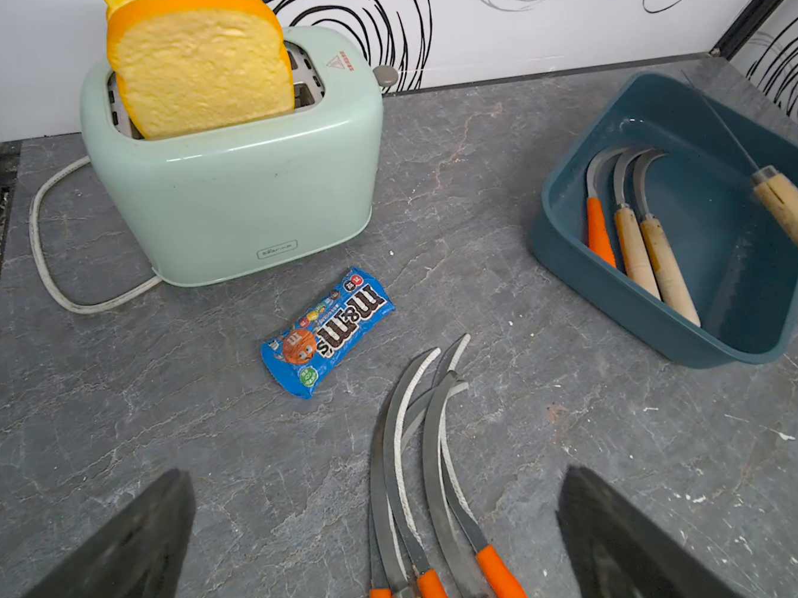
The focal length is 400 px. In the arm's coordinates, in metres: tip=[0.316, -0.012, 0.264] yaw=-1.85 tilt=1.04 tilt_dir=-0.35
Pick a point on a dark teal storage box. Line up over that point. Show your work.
Dark teal storage box: pixel (638, 313)
Where the gripper would land: (339, 516)
Gap right in the image ≈ 0.279 m
Gap up in the image ≈ 0.153 m
Image right, in the arm's axes = (cos(yaw), sin(yaw)) = (cos(-1.85), sin(-1.85)) = (-0.276, -0.961)
Image up, in the arm's axes = (-sin(yaw), cos(yaw)) = (0.961, -0.276)
Move = gap right × image right + gap up × image up = 0.279 × (-0.276, -0.961) + 0.153 × (0.961, -0.276) = (0.070, -0.310) m
Goal = tip + move = (0.316, -0.012) + (0.070, -0.310) = (0.386, -0.322) m
Length of the move = √(0.070² + (-0.310)²) = 0.318 m
Lined up before the move (within 0.02 m)? 0.318 ≥ 0.02, so no
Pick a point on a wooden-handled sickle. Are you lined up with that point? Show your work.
Wooden-handled sickle: pixel (796, 217)
Where the gripper would land: (339, 516)
Gap right in the image ≈ 0.338 m
Gap up in the image ≈ 0.178 m
Image right, in the arm's axes = (cos(yaw), sin(yaw)) = (cos(-1.85), sin(-1.85)) = (-0.276, -0.961)
Image up, in the arm's axes = (-sin(yaw), cos(yaw)) = (0.961, -0.276)
Move = gap right × image right + gap up × image up = 0.338 × (-0.276, -0.961) + 0.178 × (0.961, -0.276) = (0.078, -0.374) m
Goal = tip + move = (0.316, -0.012) + (0.078, -0.374) = (0.394, -0.386) m
Length of the move = √(0.078² + (-0.374)²) = 0.382 m
Lined up (within 0.02 m)? 0.382 ≥ 0.02, so no
